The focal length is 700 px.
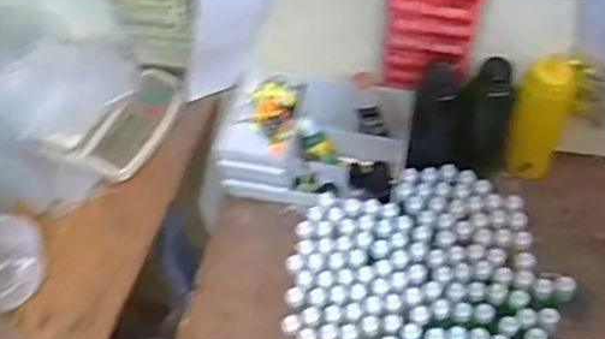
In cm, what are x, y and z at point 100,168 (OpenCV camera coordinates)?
(-23.9, -0.3, 85.0)

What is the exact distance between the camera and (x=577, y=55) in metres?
0.786

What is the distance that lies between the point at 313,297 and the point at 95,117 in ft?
1.131

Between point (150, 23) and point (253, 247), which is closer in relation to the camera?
point (150, 23)

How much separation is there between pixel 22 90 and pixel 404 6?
48.3 cm

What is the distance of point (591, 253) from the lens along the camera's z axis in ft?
2.830

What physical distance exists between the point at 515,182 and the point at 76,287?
54.8 centimetres

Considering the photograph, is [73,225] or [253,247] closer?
[73,225]

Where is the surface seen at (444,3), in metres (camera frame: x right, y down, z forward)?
(0.155, -0.181, 0.741)

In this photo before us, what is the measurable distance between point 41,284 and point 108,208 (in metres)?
0.107

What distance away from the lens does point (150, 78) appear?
0.907m

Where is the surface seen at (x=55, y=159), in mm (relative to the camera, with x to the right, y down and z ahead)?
(-293, -14, 853)

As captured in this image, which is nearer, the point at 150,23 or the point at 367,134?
the point at 150,23

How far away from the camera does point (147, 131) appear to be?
34.61 inches

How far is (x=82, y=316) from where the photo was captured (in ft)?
2.493

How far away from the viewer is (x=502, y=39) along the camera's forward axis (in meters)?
0.788

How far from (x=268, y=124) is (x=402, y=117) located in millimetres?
173

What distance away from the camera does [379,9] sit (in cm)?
81.2

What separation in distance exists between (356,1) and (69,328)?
477 millimetres

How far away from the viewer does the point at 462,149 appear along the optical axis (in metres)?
0.927

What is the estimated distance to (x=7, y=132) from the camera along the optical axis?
2.826 ft
